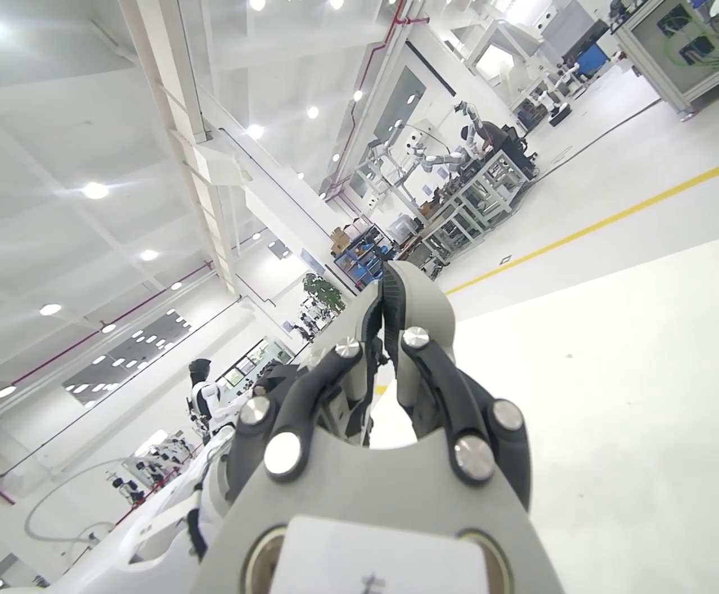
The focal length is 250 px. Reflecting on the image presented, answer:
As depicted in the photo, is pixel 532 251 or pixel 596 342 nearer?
pixel 596 342

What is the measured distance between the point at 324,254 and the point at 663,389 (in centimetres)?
473.8

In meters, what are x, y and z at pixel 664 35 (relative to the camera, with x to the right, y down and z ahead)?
(2.160, -1.851, 1.877)

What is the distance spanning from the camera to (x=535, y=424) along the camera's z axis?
33.1 centimetres

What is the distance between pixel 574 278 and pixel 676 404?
5.428ft

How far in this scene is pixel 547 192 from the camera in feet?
10.74

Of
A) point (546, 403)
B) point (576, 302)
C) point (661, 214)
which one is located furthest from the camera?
point (661, 214)

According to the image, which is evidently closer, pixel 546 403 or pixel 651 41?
pixel 546 403

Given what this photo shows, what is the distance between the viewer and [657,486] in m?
0.21

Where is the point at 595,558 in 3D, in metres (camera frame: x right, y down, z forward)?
(0.177, 0.231, 0.204)

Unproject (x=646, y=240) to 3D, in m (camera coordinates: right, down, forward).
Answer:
(1.471, -0.209, 1.392)

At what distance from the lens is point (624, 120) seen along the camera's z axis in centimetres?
307.2

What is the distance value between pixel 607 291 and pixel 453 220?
12.426 feet

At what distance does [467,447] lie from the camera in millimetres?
60

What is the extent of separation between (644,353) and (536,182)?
181.61 inches

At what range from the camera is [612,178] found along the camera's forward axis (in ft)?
7.36

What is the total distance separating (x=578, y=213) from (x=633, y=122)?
1732 millimetres

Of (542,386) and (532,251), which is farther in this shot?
(532,251)

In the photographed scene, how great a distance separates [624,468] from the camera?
234mm

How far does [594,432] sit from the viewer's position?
10.85 inches

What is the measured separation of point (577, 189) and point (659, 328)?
3.06 meters

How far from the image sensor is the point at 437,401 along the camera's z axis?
7.5 cm

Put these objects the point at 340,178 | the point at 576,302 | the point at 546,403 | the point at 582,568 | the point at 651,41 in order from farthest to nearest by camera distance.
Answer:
the point at 340,178
the point at 651,41
the point at 576,302
the point at 546,403
the point at 582,568
